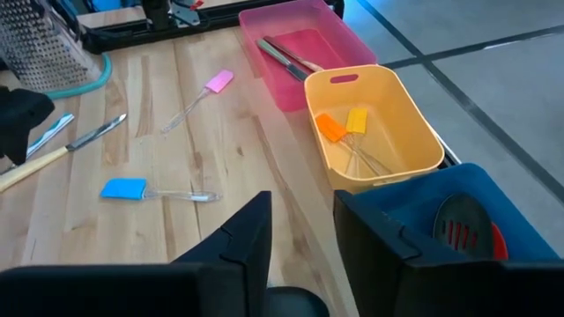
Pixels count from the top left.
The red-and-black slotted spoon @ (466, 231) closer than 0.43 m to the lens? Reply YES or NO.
YES
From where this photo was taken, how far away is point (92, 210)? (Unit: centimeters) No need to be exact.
around 40 cm
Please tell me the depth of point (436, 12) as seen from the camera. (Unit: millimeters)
around 2387 mm
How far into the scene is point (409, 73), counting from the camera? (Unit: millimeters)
around 1933 mm
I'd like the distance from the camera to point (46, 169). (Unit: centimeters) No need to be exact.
around 44 cm
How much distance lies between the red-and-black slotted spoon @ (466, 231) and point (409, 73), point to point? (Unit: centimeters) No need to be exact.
around 184 cm
